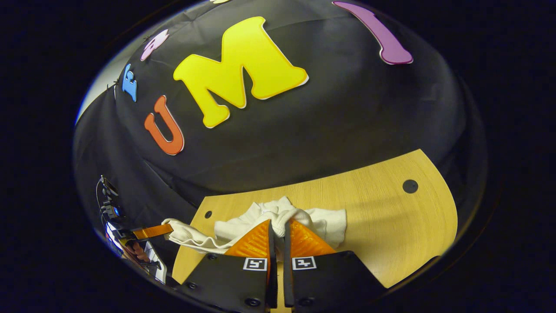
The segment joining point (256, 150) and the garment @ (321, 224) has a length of 13 inches.
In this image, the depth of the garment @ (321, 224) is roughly 13 inches.
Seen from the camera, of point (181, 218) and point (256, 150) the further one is point (181, 218).
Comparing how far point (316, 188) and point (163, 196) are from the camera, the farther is point (163, 196).
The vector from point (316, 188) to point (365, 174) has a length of 7 inches.
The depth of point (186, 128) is 18 inches.
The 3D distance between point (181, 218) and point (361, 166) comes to 48 inches.
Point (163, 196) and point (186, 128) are 27 inches apart.
